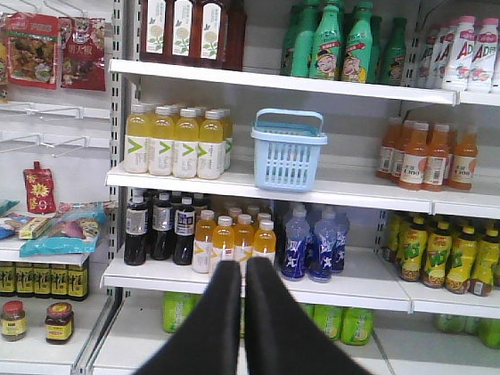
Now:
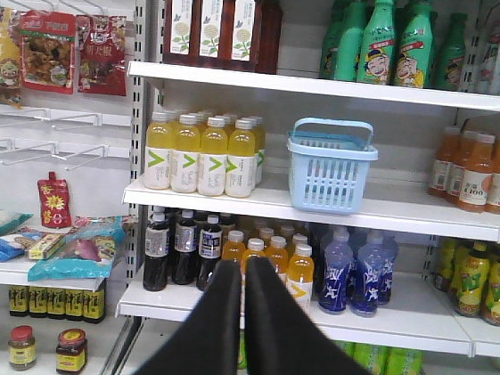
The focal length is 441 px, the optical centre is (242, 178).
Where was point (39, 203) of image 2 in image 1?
[25, 191]
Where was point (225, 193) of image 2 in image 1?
[197, 176]
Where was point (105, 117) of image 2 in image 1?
[86, 110]
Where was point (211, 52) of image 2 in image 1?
[183, 52]
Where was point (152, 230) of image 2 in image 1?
[132, 210]
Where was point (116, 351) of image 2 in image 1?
[99, 324]
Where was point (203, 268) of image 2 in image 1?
[179, 245]
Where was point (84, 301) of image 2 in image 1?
[68, 281]
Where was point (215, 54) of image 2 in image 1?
[186, 53]
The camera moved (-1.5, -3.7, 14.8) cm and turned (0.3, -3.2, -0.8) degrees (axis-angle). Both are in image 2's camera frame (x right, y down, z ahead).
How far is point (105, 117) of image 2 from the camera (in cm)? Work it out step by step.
Match in image 1: (86, 110)
Lens distortion: small
Without the rotation = (86, 110) rotated by (-0.3, 3.2, 0.8) degrees = (114, 112)
Parallax in x = 114 - 105 = 9 px, too small to triangulate
Depth: about 130.5 cm
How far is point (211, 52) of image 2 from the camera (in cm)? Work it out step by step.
Match in image 1: (183, 52)
Lens distortion: small
Without the rotation = (183, 52) rotated by (-0.3, 3.2, 0.8) degrees = (210, 55)
Parallax in y = 55 - 52 = 3 px, too small to triangulate
Depth: about 97.6 cm
